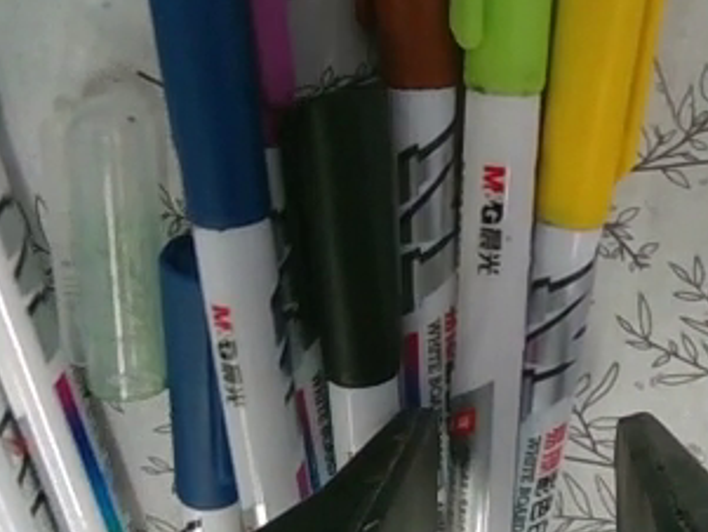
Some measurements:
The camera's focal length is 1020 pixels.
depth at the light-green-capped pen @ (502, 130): 13.3 cm
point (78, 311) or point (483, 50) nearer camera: point (483, 50)
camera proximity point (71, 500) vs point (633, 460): point (633, 460)
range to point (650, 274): 15.1 cm
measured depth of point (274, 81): 13.8 cm
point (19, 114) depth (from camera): 15.4 cm
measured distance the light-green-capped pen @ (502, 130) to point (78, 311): 7.2 cm
